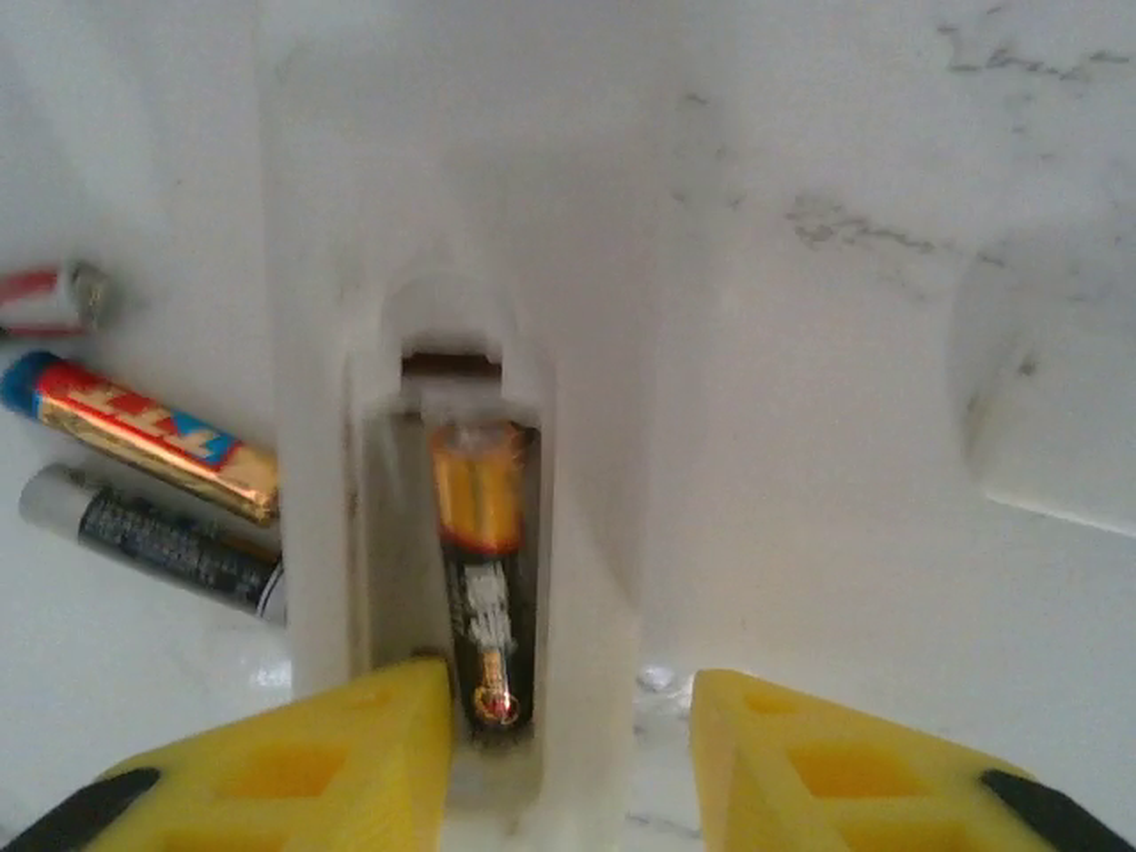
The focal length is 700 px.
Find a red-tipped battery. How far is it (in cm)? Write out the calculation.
Pixel: (48, 295)
Edges: (57, 263), (57, 338)
Size in pixels = 338 - 263 = 75 px
Physical size ≈ 1.1 cm
Distance from the camera = focal length * physical size / size in pixels = 700 * 1.1 / 75 = 10.3 cm
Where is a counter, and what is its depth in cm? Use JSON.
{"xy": [852, 355], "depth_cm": 9.9}
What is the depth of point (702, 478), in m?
0.104
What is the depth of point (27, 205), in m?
0.102
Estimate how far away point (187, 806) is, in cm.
5.8
